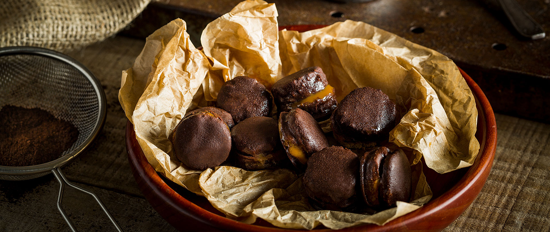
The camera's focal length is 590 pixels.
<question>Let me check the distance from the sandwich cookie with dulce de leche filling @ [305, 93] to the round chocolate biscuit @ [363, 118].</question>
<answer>4.9 centimeters.</answer>
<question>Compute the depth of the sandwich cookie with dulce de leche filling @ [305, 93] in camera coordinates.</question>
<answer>43.2 centimeters.</answer>
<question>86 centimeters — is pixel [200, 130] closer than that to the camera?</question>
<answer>Yes.</answer>
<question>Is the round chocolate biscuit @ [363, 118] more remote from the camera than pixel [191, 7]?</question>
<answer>No.</answer>
